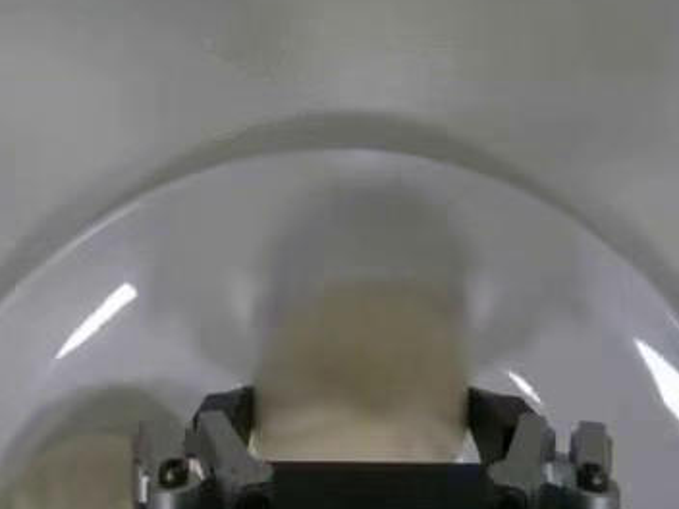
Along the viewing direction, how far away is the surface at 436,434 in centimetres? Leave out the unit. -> 22.3
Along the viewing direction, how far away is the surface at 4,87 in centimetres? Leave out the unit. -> 25.4
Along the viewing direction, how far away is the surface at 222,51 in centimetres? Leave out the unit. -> 26.1
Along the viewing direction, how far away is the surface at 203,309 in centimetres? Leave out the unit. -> 23.9
